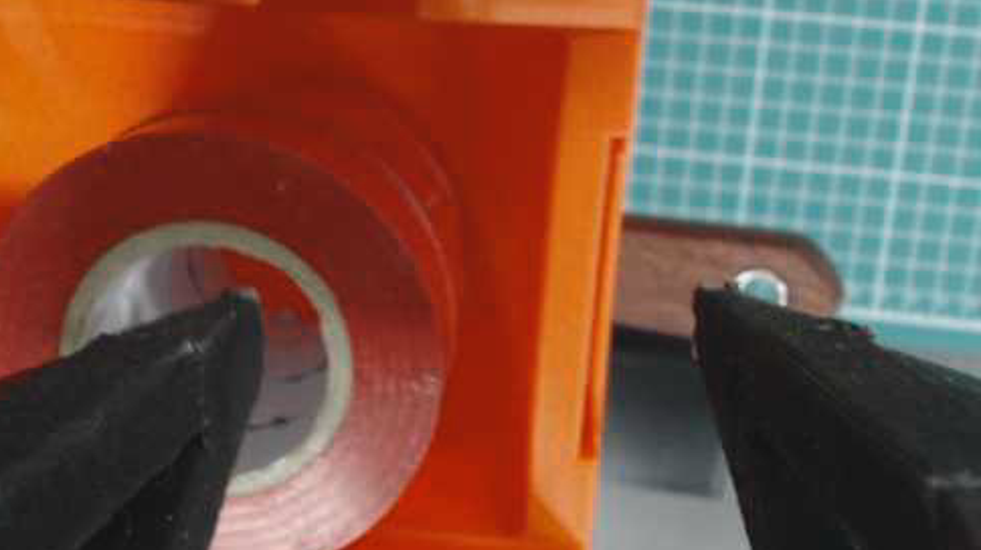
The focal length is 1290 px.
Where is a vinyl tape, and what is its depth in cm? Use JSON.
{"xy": [120, 239], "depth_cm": 16.4}
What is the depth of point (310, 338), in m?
0.217
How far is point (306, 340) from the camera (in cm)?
21.6
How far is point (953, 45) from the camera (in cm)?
43.1
